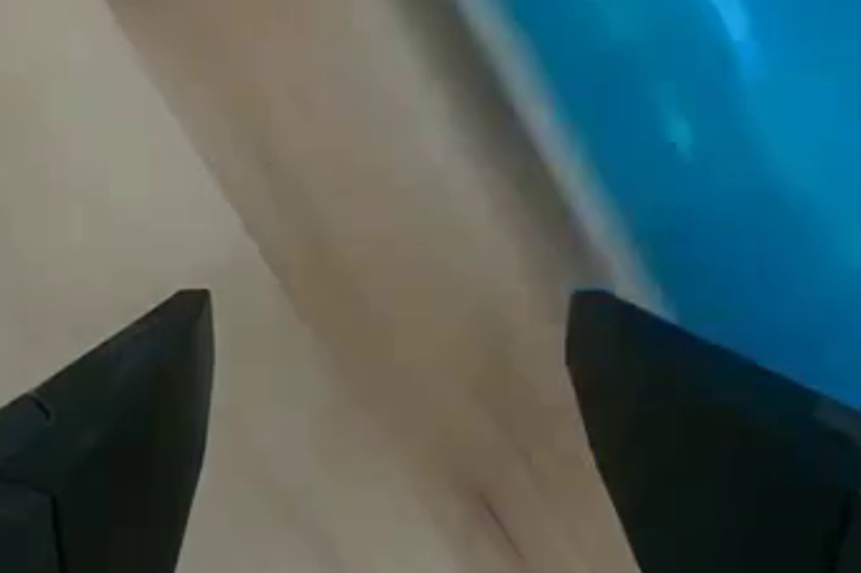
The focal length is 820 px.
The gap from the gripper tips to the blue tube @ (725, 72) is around 5 centimeters.
